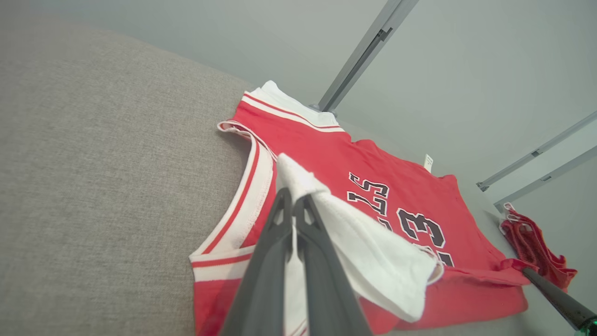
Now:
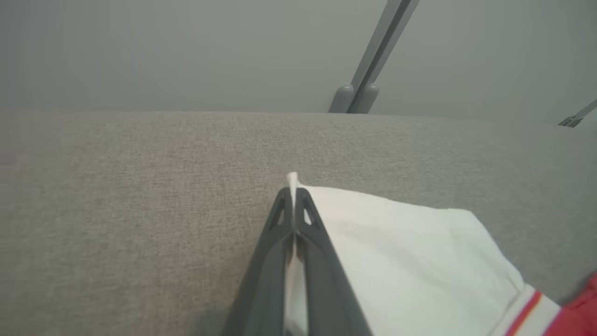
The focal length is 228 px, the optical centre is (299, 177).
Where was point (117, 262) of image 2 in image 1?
[219, 103]
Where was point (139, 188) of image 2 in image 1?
[225, 90]
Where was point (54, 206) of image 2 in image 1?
[196, 82]
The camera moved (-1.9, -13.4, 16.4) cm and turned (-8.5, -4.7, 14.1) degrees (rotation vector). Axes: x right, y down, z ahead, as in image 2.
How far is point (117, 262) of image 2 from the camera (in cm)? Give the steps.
In image 1: (219, 103)
Lens distortion: too large to triangulate
Depth: about 8.9 cm
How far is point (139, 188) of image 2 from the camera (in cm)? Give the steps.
In image 1: (225, 90)
Lens distortion: small
Corrected for the turn = (225, 90) rotated by (8.5, 4.7, -14.1) degrees = (217, 72)
Disparity in y = 72 - 188 = -116 px
Pixels from centre = 72 - 177 = -105 px
Depth = (focal length * move down - pixels from centre * move ahead) / disparity = (228 * (-13.4) - (-105) * 16.4) / (-116) = (-3055.2 - (-1722)) / (-116) = -1333.2 / (-116) = 11.5 cm
